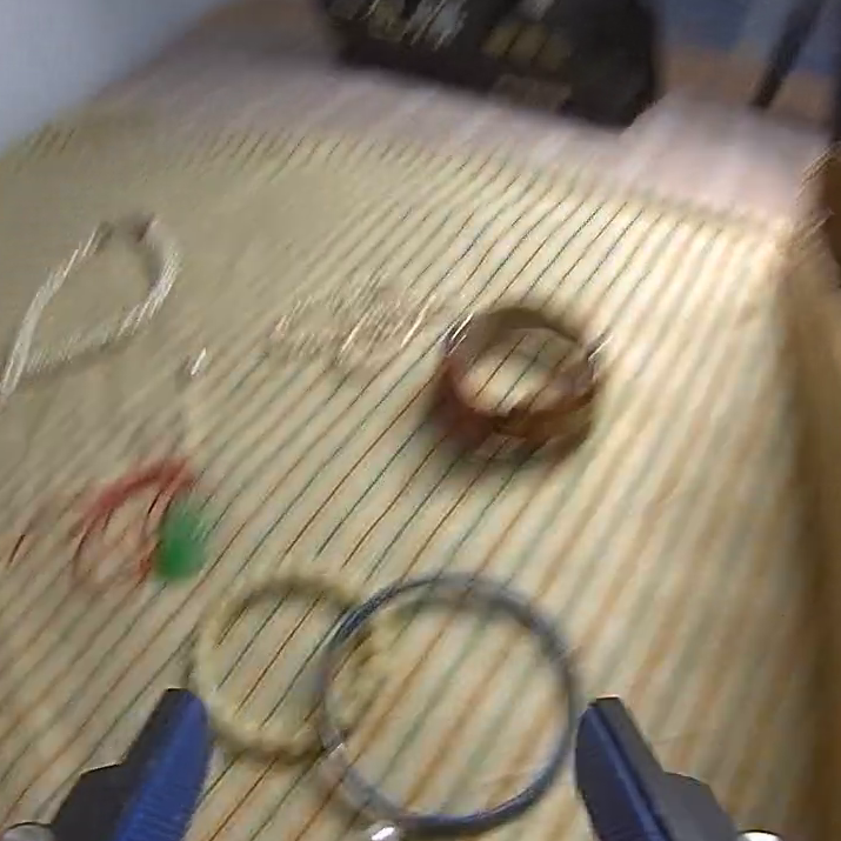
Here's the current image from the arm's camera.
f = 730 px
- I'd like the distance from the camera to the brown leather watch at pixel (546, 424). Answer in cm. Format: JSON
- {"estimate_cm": 22.2}
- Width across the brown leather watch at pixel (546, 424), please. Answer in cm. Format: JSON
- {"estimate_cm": 5.3}
